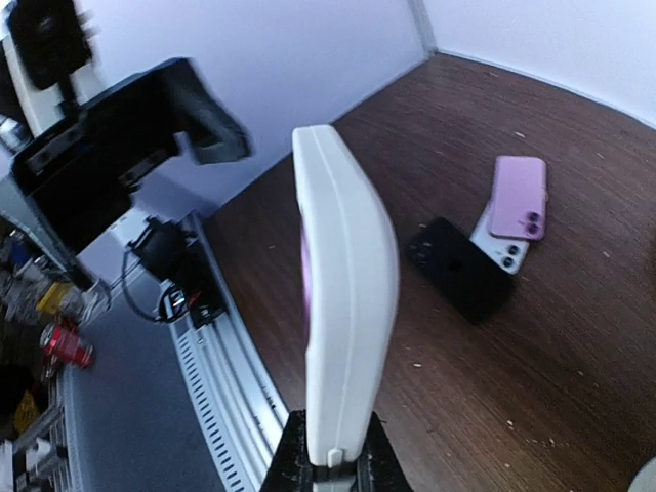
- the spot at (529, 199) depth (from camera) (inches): 15.8
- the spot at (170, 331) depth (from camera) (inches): 21.5
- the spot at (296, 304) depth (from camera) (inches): 18.8
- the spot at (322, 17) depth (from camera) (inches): 24.9
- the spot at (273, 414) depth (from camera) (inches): 15.3
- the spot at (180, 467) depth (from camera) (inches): 15.1
